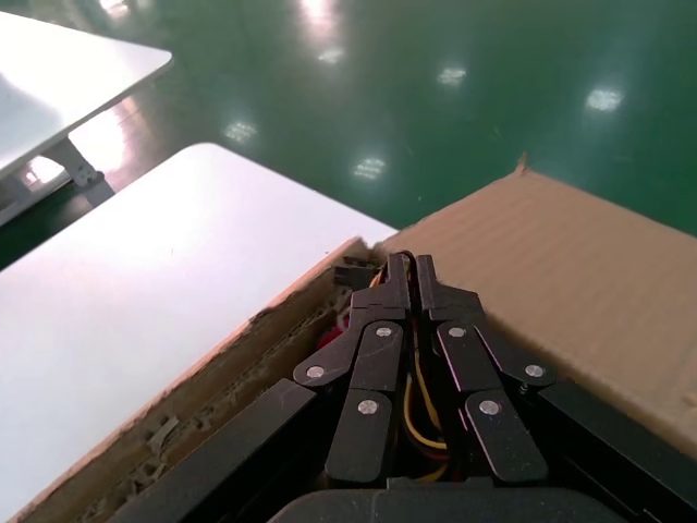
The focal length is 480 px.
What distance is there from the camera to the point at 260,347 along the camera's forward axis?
0.216 metres

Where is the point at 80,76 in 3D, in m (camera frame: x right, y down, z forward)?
(-0.604, -0.417, 1.108)

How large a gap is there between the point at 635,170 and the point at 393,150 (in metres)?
0.847

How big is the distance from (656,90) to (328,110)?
131.8cm

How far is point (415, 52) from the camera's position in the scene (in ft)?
7.507

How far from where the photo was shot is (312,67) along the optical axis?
7.790 ft

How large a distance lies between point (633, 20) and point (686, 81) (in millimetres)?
549

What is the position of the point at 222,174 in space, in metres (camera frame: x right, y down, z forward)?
(-0.198, -0.137, 0.768)

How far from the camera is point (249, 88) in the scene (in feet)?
7.680

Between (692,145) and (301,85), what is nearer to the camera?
(692,145)

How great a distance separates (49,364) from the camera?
57.8cm

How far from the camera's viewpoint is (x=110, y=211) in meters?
0.755

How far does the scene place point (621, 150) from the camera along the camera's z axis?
1588mm

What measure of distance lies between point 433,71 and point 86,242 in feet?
5.975

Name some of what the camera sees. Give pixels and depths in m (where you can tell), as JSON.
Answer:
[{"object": "white tabletop", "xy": [77, 328], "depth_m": 0.608}, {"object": "brown box", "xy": [632, 295]}]

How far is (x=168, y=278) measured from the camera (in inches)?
25.03

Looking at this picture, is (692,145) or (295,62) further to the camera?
(295,62)

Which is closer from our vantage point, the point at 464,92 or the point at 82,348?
the point at 82,348
